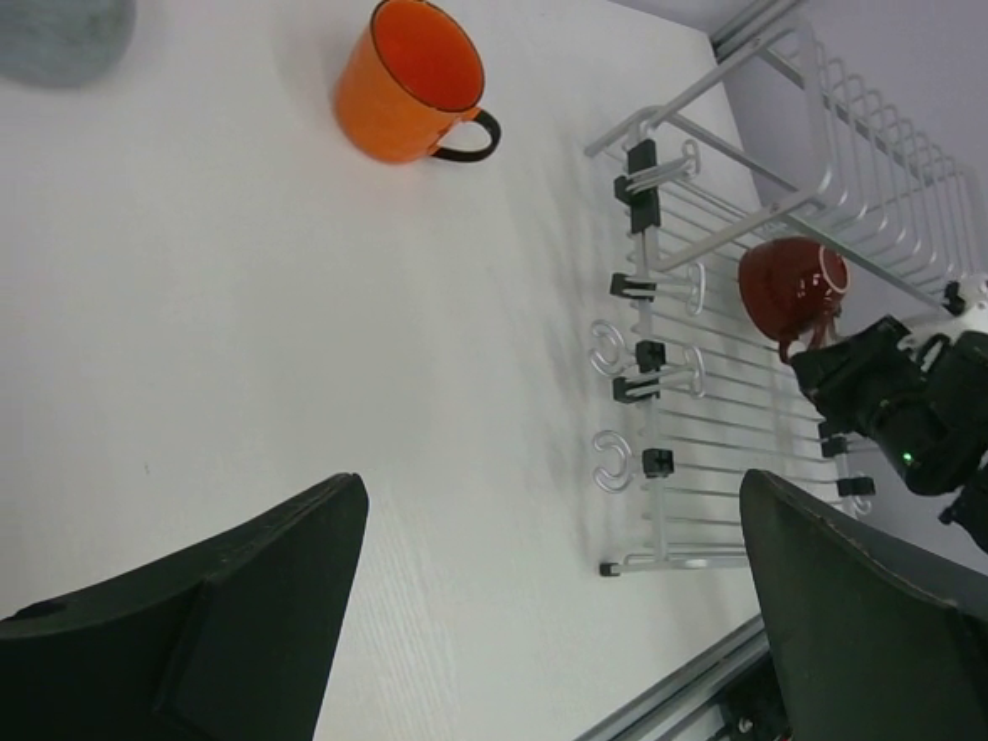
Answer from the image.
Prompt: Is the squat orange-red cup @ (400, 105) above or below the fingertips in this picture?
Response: In the picture, the squat orange-red cup @ (400, 105) is above the fingertips.

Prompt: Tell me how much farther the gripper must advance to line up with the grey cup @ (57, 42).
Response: About 28.7 cm along the axis.

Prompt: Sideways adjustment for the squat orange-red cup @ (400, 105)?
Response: 10.5 cm left, roughly.

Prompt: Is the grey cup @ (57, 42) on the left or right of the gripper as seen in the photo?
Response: I'm going with left.

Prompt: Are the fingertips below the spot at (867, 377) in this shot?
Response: Yes.

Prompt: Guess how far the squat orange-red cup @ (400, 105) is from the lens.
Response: Looks like 45.1 cm.

